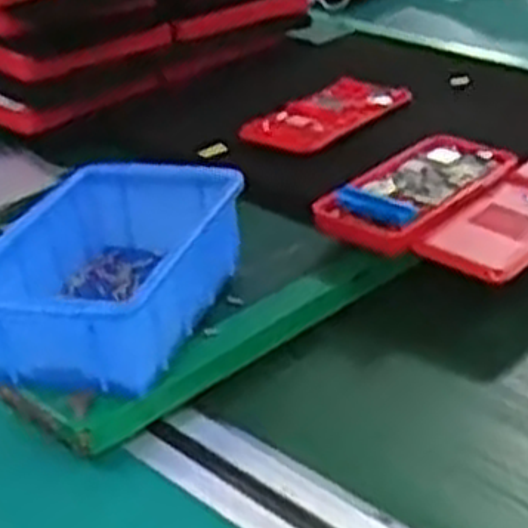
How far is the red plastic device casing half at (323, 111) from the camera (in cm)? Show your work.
Opposite edges: (237, 135), (410, 94)
Physical span ≈ 12.1 cm
Span in the image = √((410 − 237)² + (135 − 94)²) = 178 px
Focal length ≈ 1150 px
Distance = focal length × physical span / span in the image = 1150 × 12.1 / 178 = 78.2 cm
